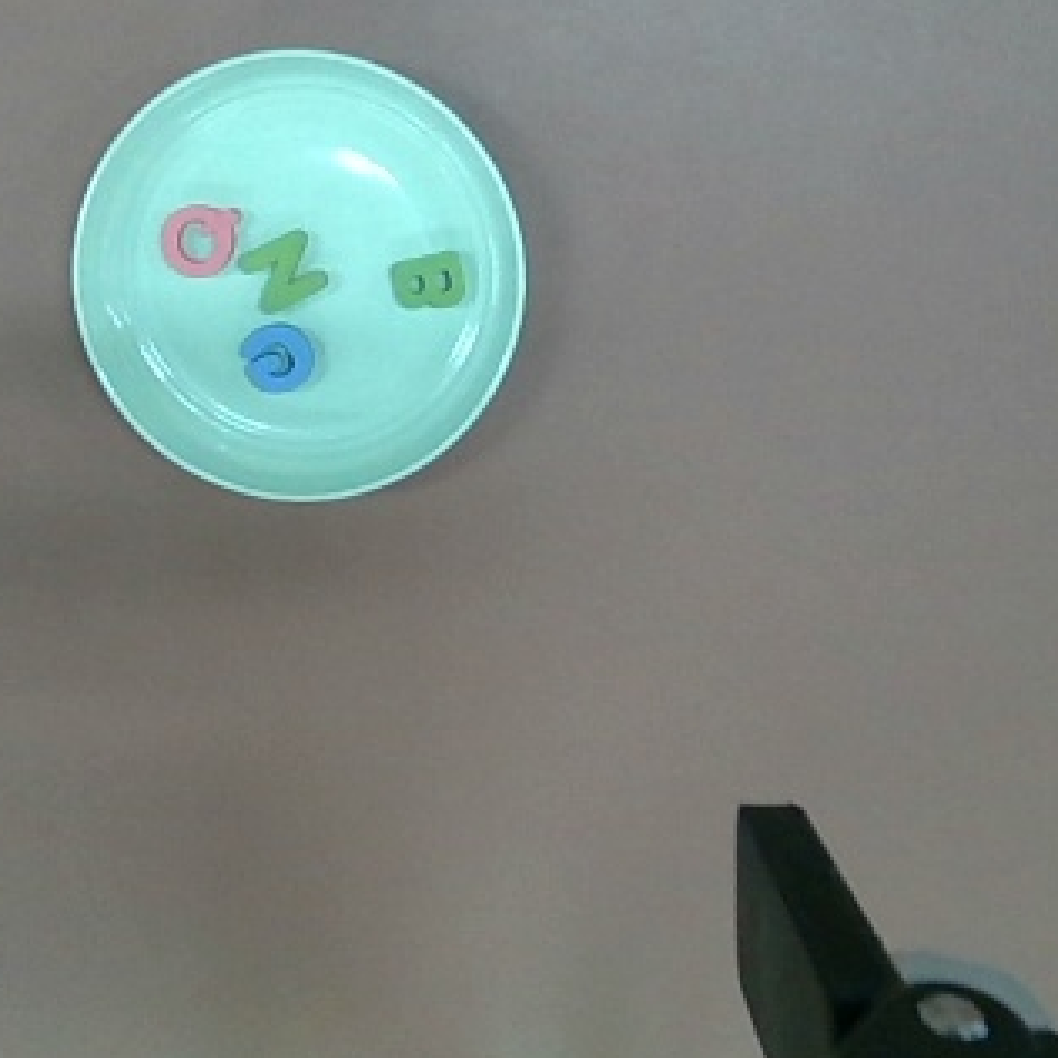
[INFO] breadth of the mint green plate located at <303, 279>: 19.6 cm
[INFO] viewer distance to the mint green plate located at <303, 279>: 58.6 cm
